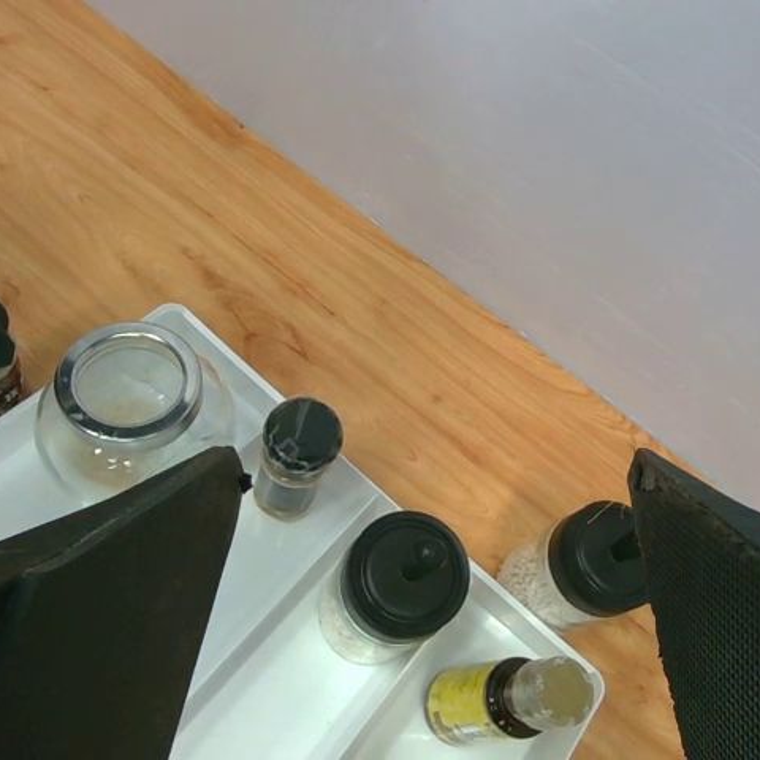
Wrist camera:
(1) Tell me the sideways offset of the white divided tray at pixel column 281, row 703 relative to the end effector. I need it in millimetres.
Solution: left by 94 millimetres
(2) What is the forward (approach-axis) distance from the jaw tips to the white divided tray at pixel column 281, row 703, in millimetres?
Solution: about 26 millimetres
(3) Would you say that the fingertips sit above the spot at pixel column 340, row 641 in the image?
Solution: yes
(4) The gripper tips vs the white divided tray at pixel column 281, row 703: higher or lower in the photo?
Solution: higher
